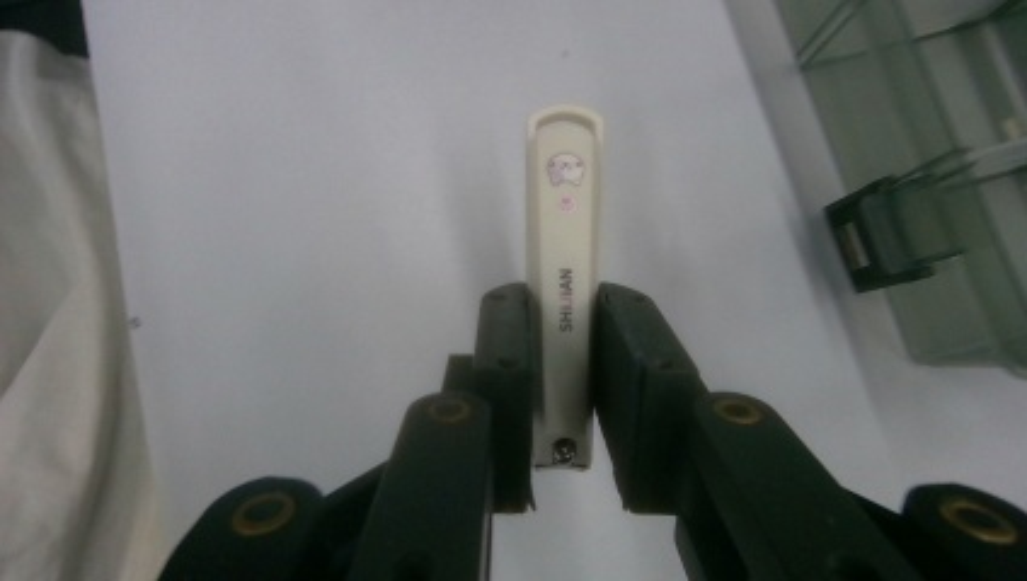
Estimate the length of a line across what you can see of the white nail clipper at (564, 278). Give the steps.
Physical size ≈ 6.1 cm
Endpoints: (564, 105), (564, 466)
Size in pixels = 466 − 105 = 361 px
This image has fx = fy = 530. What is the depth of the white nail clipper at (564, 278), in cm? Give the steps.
Depth = focal length × physical size ÷ size in pixels = 530 × 6.1 ÷ 361 = 9.0 cm
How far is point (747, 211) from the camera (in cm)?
15.5
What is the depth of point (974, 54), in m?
0.161
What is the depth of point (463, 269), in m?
0.152
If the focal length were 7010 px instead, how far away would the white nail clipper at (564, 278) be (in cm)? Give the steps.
Depth = focal length × physical size ÷ size in pixels = 7010 × 6.1 ÷ 361 = 118.5 cm
